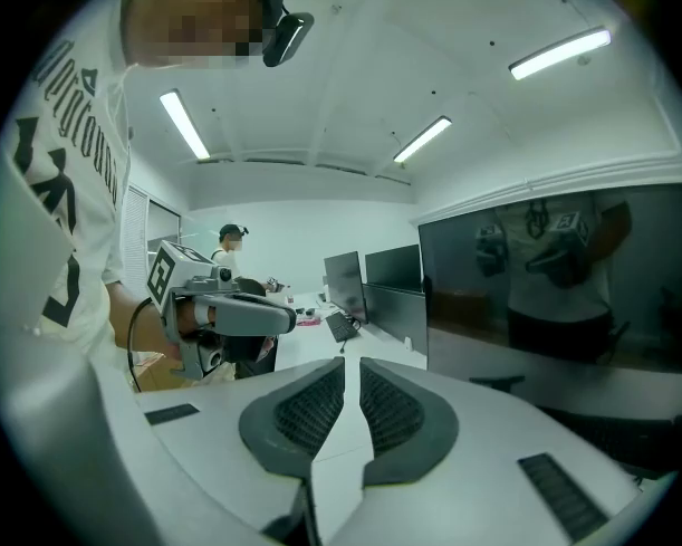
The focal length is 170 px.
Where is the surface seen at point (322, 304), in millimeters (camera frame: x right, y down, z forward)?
(-206, 337, 1786)

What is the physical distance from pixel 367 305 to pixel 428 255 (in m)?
0.804

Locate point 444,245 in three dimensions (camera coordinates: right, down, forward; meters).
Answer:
(0.185, -0.051, 0.267)

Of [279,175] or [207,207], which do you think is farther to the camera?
[279,175]

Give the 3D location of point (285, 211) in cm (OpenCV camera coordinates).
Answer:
(-109.9, -120.1, 311.9)

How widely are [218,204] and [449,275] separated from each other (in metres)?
3.781

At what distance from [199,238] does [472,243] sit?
373.9 cm

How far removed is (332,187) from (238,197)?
193.8cm

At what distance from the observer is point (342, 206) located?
348.4 cm

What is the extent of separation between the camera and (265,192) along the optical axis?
3021mm

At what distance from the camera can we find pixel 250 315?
0.506 feet

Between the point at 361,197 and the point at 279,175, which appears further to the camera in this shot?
the point at 361,197

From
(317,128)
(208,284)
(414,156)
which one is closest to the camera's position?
(208,284)

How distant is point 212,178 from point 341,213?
9.138 ft

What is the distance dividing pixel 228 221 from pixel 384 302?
3.234 meters

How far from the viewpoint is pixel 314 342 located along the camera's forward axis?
2.944ft

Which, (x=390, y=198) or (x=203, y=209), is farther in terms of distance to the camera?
(x=390, y=198)

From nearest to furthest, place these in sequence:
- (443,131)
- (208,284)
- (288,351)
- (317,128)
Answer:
(208,284) < (288,351) < (317,128) < (443,131)

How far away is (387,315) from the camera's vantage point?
83.3 cm

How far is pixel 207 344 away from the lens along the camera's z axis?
0.169 m

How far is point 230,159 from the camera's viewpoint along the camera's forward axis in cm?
277.8

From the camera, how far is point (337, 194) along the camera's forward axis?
136.76 inches

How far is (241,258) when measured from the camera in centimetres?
282.9
